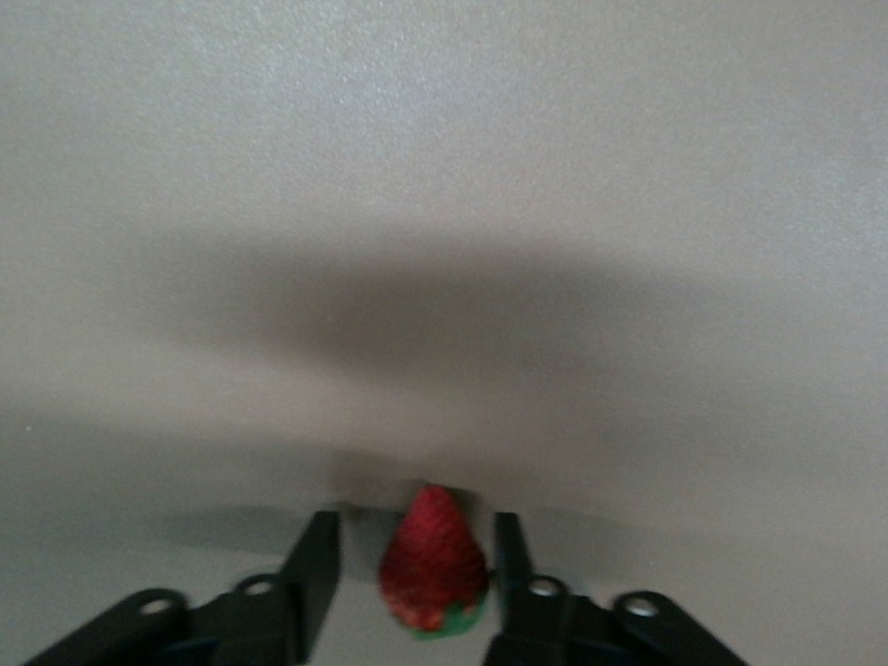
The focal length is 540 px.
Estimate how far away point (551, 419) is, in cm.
15.4
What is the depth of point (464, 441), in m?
0.155
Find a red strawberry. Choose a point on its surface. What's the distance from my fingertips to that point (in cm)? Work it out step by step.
Where the fingertips would meet: pixel (414, 542), depth ≈ 16.4 cm
Red strawberry: pixel (433, 562), depth ≈ 13.9 cm
Forward = object depth - fingertip depth = 13.9 - 16.4 = -2.5 cm
Right of the fingertips ≈ 0.6 cm
Down from the fingertips ≈ -0.4 cm
Straight-line distance = √(forward² + right² + down²) = √((-2.5)² + 0.6² + (-0.4)²) = 2.6 cm
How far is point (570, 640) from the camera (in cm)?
10.2
